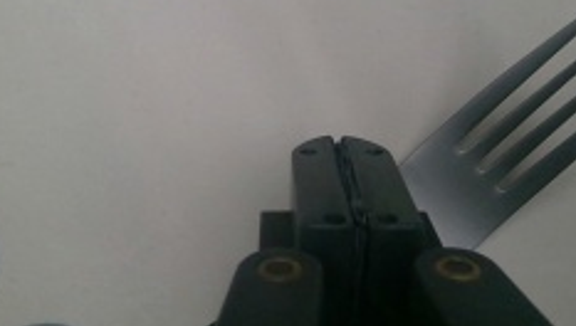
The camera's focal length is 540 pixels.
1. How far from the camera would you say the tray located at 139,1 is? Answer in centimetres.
about 12.5 cm
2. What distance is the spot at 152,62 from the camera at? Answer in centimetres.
about 12.3 cm
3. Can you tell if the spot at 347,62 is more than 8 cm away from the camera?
yes
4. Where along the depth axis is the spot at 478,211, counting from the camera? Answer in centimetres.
about 11.0 cm
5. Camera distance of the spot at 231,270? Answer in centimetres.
about 11.8 cm
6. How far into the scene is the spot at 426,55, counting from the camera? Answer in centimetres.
about 12.2 cm
